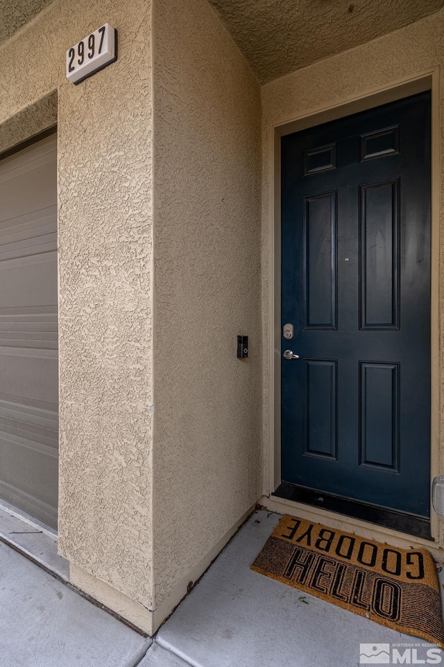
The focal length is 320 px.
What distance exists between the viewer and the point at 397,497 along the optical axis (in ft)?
6.05

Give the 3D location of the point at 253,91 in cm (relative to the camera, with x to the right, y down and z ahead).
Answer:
(20, -154, 201)

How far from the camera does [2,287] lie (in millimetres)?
2148

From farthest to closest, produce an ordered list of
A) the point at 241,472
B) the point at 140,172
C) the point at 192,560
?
1. the point at 241,472
2. the point at 192,560
3. the point at 140,172

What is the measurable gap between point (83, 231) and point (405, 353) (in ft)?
5.97

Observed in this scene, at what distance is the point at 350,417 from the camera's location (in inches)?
77.7

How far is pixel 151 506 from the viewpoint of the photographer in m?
1.24

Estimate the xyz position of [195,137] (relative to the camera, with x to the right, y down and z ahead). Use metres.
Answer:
(-0.12, -0.92, 1.48)

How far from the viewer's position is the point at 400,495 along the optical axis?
1.83 m

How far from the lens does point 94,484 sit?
1414 mm

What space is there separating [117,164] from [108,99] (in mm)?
298

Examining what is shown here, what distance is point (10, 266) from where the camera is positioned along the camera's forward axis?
2080 mm

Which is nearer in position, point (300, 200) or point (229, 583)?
point (229, 583)

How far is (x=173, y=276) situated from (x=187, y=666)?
4.88 feet

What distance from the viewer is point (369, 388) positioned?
1.92 metres

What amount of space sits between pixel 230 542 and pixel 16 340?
5.98 ft

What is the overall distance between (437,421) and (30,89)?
273cm

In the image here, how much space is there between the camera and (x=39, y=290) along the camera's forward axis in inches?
74.8

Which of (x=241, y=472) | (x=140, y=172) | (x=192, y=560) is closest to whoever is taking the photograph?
(x=140, y=172)

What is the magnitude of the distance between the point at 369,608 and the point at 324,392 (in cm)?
106

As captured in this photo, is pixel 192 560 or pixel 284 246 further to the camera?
pixel 284 246

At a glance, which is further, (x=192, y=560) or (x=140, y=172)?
(x=192, y=560)

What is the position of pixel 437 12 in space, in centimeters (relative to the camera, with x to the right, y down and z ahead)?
(111, -165, 163)
